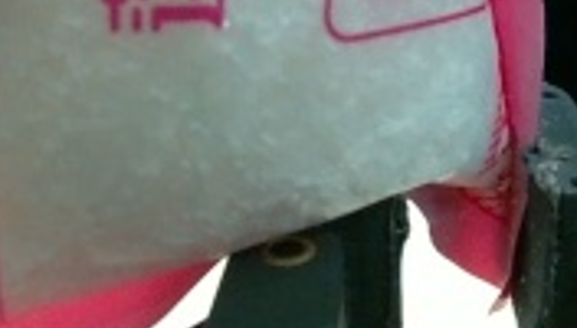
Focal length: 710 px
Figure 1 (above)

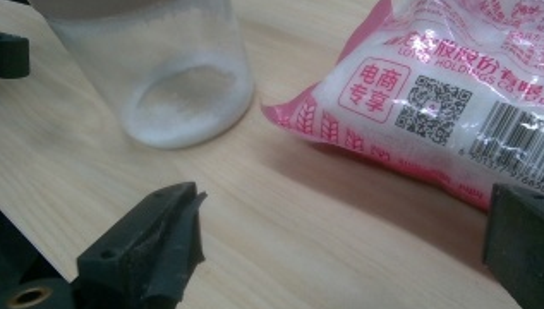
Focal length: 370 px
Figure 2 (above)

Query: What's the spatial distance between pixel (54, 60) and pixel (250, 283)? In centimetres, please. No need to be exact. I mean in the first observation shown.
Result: 3 cm
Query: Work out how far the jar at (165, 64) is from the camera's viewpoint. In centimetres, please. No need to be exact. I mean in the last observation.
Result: 17 cm
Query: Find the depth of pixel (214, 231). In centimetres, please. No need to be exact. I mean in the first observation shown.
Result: 7 cm
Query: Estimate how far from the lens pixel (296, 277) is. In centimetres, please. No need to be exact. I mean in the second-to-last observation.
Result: 7 cm
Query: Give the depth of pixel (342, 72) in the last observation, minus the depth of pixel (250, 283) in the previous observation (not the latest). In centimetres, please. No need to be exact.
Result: 9 cm
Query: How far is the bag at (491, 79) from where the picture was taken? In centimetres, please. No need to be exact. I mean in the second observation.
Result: 13 cm
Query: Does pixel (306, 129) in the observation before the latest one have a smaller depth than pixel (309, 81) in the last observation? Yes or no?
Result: Yes
